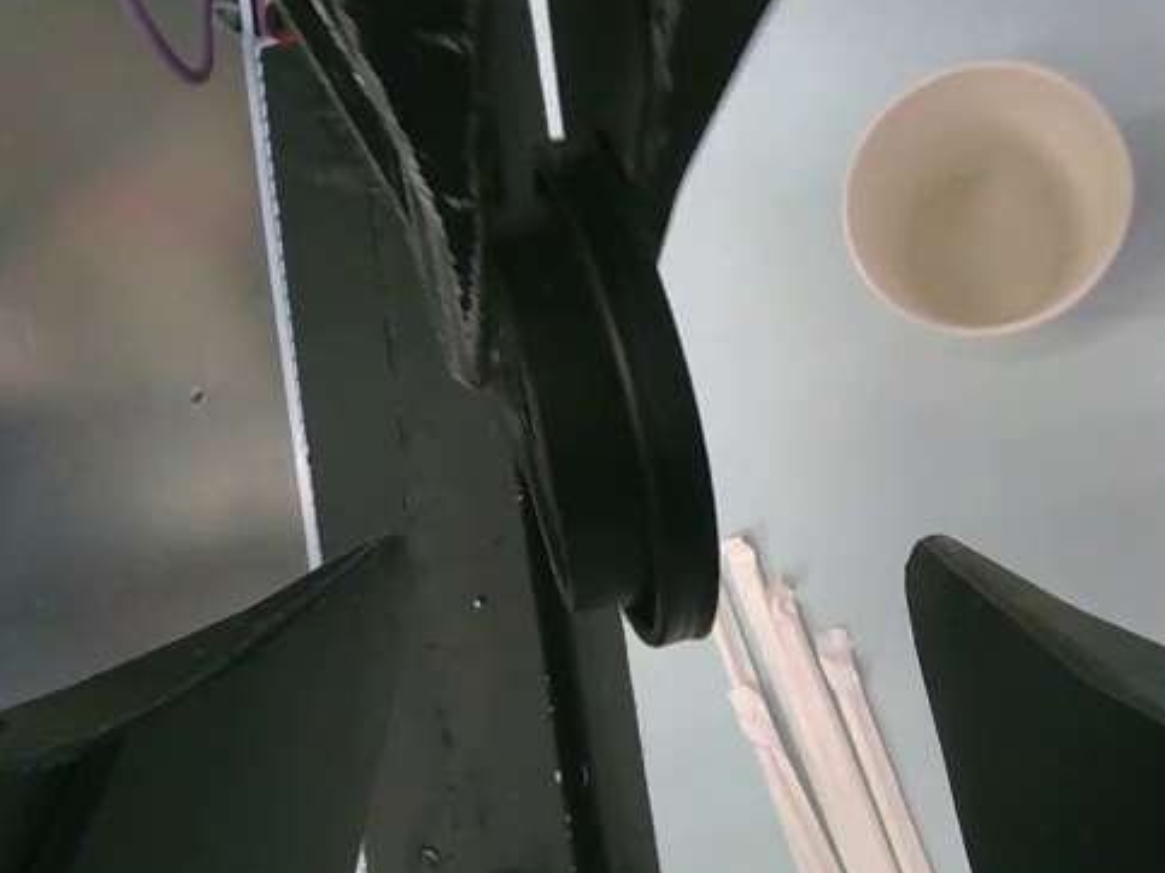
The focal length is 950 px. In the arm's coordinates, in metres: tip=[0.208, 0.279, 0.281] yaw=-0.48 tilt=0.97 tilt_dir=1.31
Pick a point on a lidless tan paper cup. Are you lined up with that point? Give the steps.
Lidless tan paper cup: pixel (990, 194)
Where the gripper would land if lowered straight down: (656, 551)
Offset right in the image ~ 0.057 m
Offset up in the image ~ 0.128 m
Image right, in the arm's axes = (cos(yaw), sin(yaw)) = (cos(-0.48), sin(-0.48)) = (0.887, -0.462)
Image up, in the arm's axes = (-sin(yaw), cos(yaw)) = (0.462, 0.887)
Move = offset right * image right + offset up * image up = 0.057 * (0.887, -0.462) + 0.128 * (0.462, 0.887) = (0.110, 0.087) m
Target = tip + move = (0.208, 0.279) + (0.110, 0.087) = (0.318, 0.366) m
Distance to move = sqrt(0.110**2 + 0.087**2) = 0.140 m
Lined up (within 0.02 m)? 0.140 >= 0.02, so no
